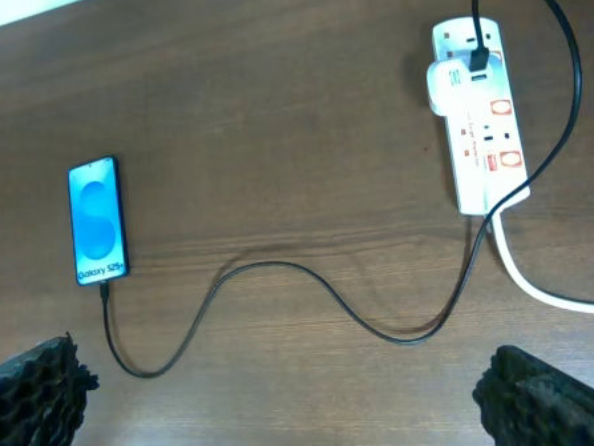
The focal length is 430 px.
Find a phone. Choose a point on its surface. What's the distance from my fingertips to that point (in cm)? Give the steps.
Where the fingertips would meet: pixel (286, 363), depth: about 9.5 cm
Phone: pixel (95, 184), depth: about 56.5 cm
Forward = object depth - fingertip depth = 56.5 - 9.5 = 47.0 cm
Right of the fingertips: about -25.2 cm
Down from the fingertips: about -6.2 cm
Total distance = sqrt(forward^2 + right^2 + down^2) = sqrt(47.0^2 + (-25.2)^2 + (-6.2)^2) = 53.7 cm
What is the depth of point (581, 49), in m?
0.446
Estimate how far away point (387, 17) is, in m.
0.510
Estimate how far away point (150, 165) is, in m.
0.559
